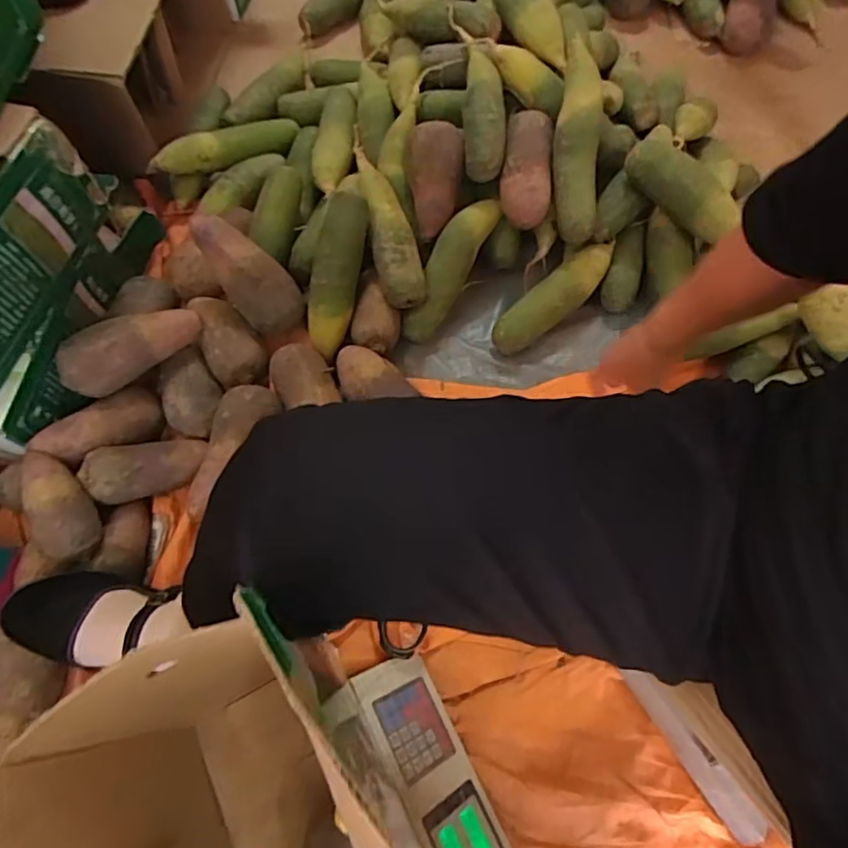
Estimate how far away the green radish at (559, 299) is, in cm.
76.1
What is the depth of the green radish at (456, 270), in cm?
74.9
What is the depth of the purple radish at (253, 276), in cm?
71.1
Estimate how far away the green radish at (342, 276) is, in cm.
70.2
